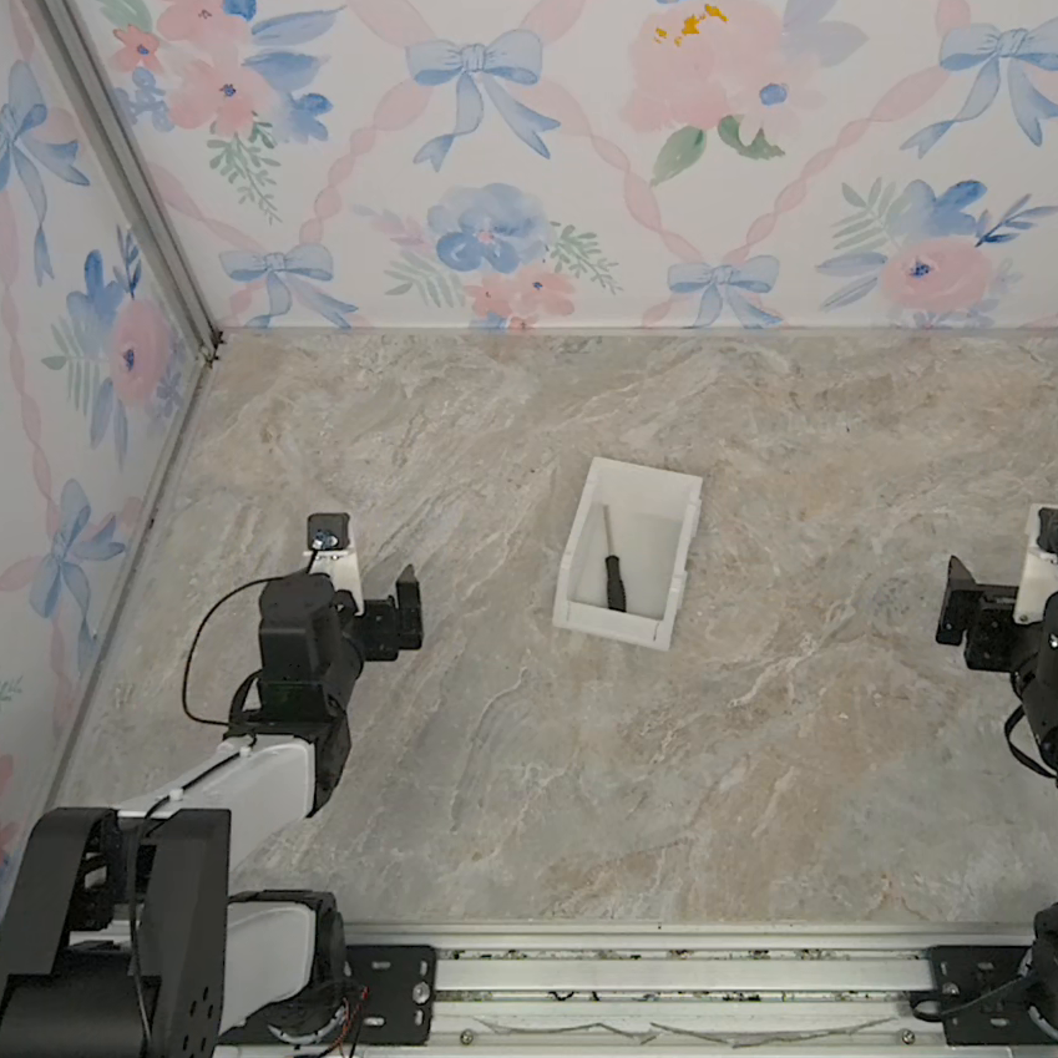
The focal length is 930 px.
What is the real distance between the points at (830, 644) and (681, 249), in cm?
51.2
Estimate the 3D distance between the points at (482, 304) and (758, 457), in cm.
41.4
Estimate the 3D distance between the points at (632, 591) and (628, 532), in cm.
8.2
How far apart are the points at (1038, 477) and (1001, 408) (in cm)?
10.5
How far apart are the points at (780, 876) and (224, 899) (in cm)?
51.9
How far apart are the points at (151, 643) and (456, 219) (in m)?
0.580
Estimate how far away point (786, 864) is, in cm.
82.3
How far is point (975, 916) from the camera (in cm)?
79.9
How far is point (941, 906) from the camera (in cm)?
80.3
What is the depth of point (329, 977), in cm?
67.5
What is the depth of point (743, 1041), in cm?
73.6
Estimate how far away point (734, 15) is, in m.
0.936
